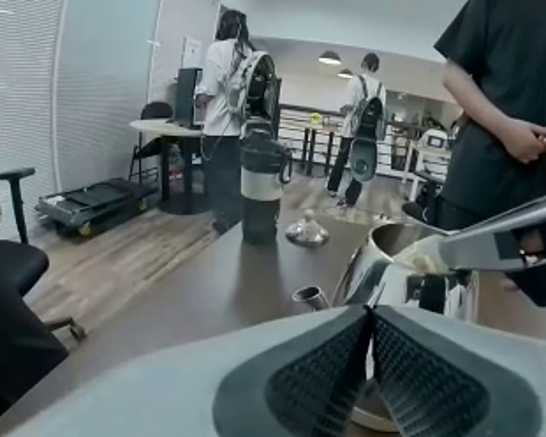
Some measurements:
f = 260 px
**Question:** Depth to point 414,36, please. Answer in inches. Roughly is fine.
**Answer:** 125

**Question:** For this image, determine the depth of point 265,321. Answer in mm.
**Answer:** 368

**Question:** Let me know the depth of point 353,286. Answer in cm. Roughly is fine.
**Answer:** 22

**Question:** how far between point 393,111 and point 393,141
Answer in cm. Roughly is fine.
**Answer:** 57

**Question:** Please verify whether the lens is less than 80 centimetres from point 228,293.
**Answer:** yes

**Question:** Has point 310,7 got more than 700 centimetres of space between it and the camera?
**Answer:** no

